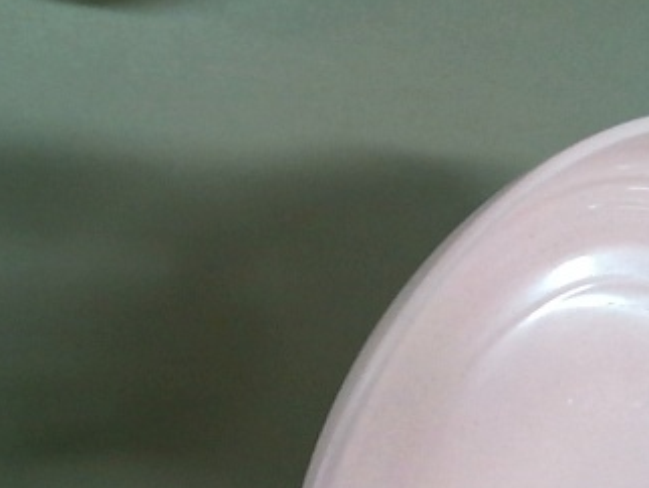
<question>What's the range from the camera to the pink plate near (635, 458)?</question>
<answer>0.198 metres</answer>
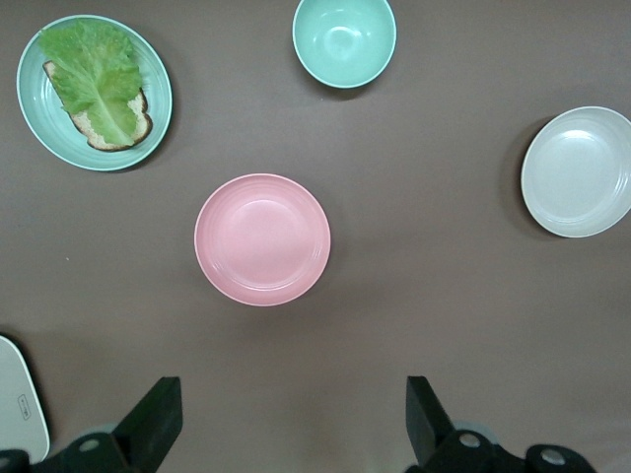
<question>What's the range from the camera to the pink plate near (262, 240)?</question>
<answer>0.582 metres</answer>
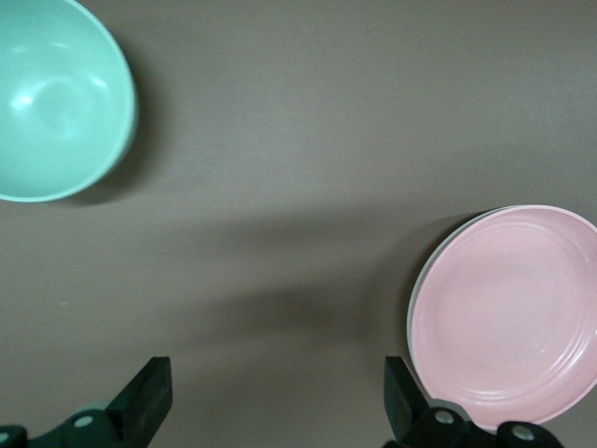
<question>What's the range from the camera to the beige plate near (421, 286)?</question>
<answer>0.296 metres</answer>
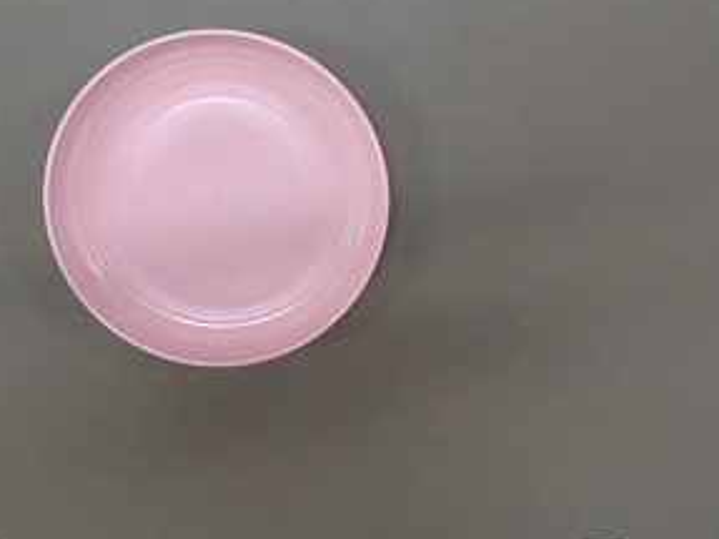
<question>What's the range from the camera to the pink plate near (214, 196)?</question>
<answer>0.580 metres</answer>
